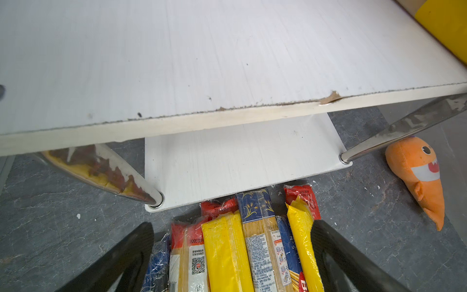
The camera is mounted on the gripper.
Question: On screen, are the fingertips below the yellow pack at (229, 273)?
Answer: nope

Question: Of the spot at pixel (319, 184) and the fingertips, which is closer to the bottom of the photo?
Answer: the fingertips

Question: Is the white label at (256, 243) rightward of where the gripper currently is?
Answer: yep

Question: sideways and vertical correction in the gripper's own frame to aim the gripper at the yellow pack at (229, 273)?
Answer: 0.5 cm to the left, 24.1 cm down

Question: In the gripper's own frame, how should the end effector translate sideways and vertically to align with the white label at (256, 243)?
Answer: 4.7 cm to the right, 21.6 cm down

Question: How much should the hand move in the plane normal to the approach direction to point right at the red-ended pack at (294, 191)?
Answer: 15.4 cm to the right, 20.0 cm down

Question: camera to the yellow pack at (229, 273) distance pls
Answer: 28.9 cm

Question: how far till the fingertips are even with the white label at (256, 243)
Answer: 13.1 cm

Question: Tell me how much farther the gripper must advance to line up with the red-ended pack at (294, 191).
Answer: 24.3 cm

